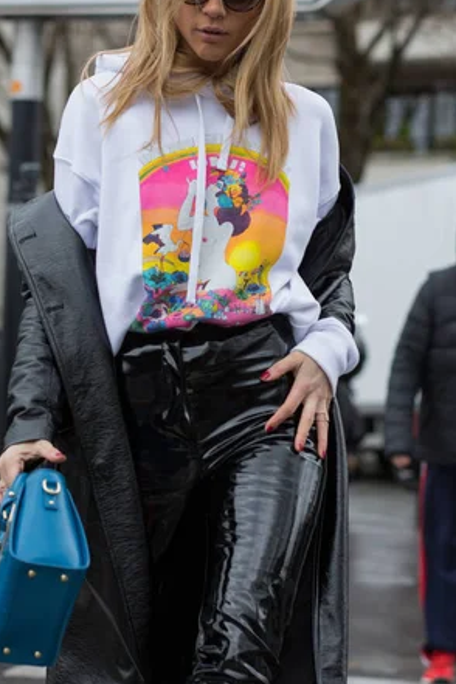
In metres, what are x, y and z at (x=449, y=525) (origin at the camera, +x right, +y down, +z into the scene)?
(0.90, 0.74, 11.40)

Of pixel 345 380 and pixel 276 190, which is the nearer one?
pixel 276 190

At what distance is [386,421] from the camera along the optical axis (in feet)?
38.5

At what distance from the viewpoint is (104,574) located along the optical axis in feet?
16.2

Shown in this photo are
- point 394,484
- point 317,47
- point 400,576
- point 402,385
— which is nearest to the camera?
point 402,385

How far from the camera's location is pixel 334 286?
209 inches

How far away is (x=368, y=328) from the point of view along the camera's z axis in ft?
111

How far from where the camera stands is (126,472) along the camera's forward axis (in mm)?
4914

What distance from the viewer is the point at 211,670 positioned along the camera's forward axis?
4654 millimetres

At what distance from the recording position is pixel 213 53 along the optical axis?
5.08 meters

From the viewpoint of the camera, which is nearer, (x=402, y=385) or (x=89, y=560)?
(x=89, y=560)

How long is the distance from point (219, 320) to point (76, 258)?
0.31 m

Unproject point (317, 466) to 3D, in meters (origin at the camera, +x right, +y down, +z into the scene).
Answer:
(0.16, 0.22, 4.95)

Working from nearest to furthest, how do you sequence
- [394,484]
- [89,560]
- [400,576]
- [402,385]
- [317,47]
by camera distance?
[89,560] < [402,385] < [400,576] < [394,484] < [317,47]

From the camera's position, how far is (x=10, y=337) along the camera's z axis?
14117 millimetres

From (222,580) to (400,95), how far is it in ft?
217

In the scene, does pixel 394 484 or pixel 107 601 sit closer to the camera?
pixel 107 601

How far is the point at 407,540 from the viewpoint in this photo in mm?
20666

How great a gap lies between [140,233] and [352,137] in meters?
30.7

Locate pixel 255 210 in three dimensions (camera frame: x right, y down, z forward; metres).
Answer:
(0.05, -0.24, 5.07)

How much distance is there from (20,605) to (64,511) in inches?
7.5

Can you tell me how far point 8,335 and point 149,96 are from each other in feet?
29.7

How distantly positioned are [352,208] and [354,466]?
27914 mm
